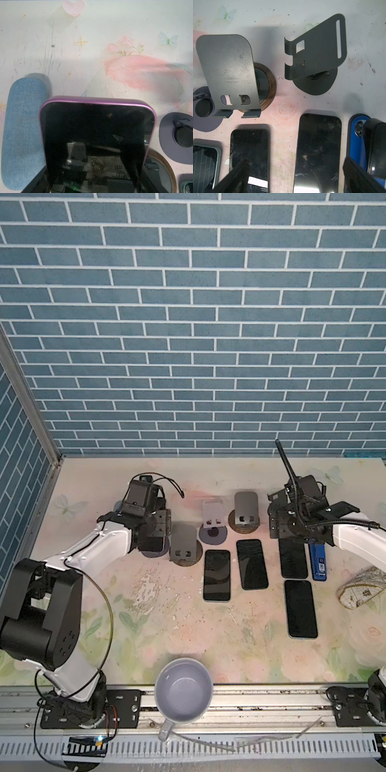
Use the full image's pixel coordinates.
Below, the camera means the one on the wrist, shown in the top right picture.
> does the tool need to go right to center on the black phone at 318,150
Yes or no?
Yes.
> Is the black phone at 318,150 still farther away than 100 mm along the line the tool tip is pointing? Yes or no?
No.
